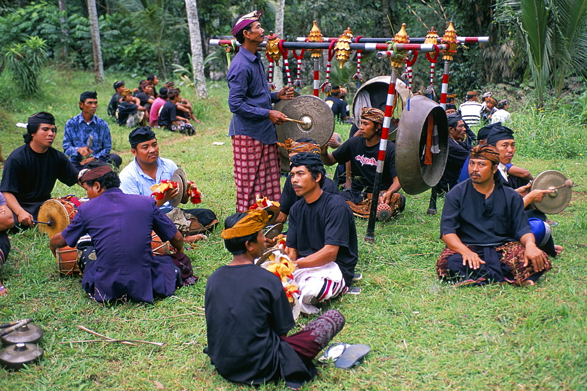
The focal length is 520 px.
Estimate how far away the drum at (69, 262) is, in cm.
490.6
